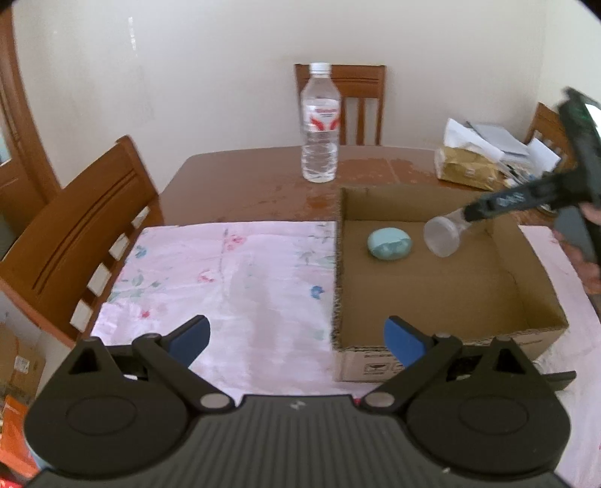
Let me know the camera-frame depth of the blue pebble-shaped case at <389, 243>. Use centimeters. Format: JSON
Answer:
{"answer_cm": 33.5}
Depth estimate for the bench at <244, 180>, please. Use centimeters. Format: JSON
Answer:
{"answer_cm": 53.3}
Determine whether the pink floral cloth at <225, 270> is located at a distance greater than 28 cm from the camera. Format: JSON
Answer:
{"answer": true}
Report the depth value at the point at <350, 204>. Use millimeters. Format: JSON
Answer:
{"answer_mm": 390}
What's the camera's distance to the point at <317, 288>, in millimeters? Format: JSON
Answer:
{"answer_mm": 334}
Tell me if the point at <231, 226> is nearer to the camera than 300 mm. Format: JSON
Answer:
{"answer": false}
